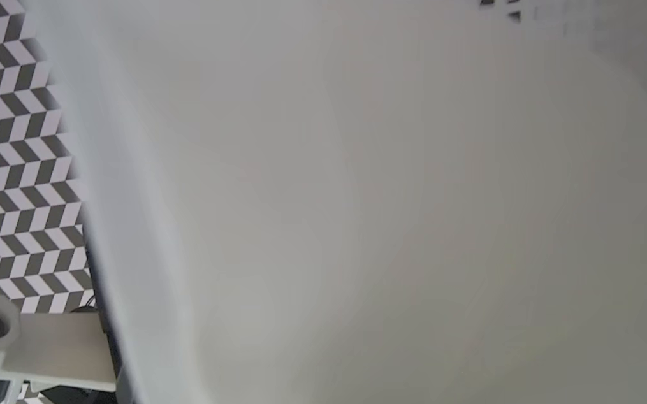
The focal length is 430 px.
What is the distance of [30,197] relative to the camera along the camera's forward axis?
46.9 cm

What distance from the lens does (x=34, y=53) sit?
0.452 m

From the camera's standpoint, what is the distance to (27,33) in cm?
44.9

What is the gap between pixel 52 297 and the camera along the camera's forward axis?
483 mm

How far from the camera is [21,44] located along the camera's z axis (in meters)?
0.450
